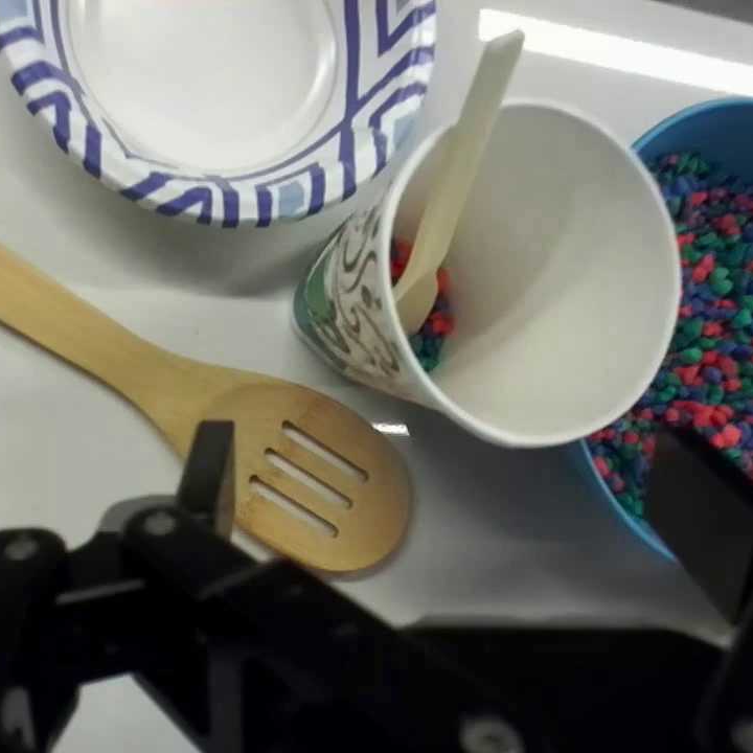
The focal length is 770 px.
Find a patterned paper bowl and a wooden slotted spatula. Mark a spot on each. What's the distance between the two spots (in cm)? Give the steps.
Patterned paper bowl: at (232, 106), depth ~ 28.1 cm
Wooden slotted spatula: at (354, 487), depth ~ 29.3 cm
Difference in the image plane ~ 14.9 cm
Depth difference = 29.3 - 28.1 = 1.2 cm
Total distance = sqrt(difference in the image plane**2 + depth difference**2) = sqrt(14.9**2 + 1.2**2) = 14.9 cm
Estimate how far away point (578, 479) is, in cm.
33.2
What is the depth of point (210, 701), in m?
0.100
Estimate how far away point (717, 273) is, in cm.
31.4
